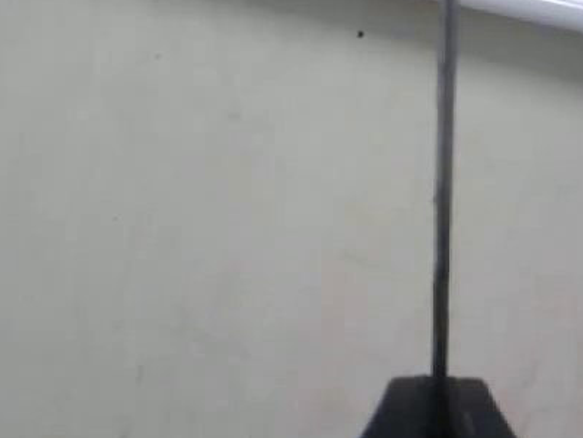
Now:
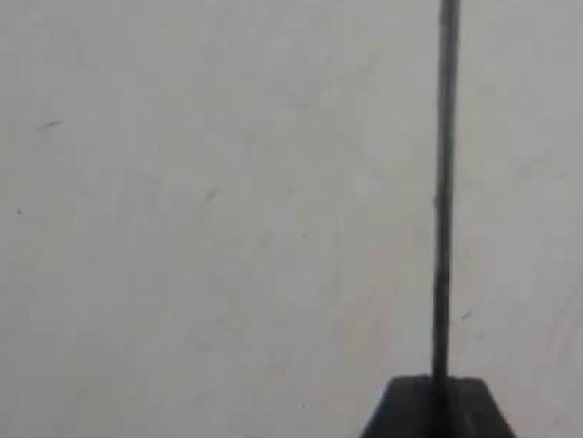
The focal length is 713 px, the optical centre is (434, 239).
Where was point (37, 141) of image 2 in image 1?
out of view
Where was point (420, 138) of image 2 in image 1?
[300, 322]
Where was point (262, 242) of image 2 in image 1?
out of view
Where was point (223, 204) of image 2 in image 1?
out of view
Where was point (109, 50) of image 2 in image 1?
out of view
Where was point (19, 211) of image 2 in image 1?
out of view
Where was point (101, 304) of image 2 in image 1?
out of view
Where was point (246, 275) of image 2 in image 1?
out of view
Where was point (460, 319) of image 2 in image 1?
out of view
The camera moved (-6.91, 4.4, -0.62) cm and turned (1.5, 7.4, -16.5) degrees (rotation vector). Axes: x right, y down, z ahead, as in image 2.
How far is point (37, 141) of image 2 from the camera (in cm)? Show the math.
In image 1: out of view, so can't triangulate
Depth: about 19.7 cm
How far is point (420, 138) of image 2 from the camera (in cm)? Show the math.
In image 1: (300, 322)
Lens distortion: small
With the camera's turn undone = (300, 322) rotated by (-1.5, -7.4, 16.5) degrees = (181, 287)
Parallax in x = 181 - 420 = -239 px
Pixels from centre = 181 - 434 = -253 px
Depth = (focal length * move right - pixels from centre * move ahead) / parallax = (713 * (-6.91) - (-253) * (-0.62)) / (-239) = (-4926.83 - 156.86) / (-239) = -5083.69 / (-239) = 21.3 cm
